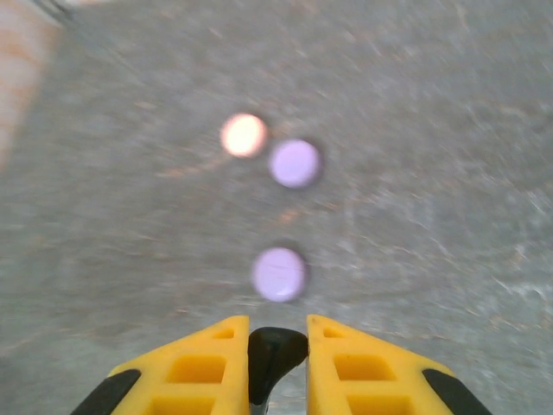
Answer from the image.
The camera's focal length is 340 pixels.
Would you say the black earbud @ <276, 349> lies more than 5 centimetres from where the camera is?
yes
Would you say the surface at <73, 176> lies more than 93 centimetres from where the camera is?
no
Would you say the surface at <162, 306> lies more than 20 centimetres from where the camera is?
yes
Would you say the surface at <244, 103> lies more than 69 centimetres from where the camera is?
no
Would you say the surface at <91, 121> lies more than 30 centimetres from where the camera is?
yes
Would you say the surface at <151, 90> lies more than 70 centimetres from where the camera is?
no
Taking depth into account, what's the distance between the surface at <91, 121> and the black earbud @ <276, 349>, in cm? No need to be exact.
Around 54 centimetres, point to point.
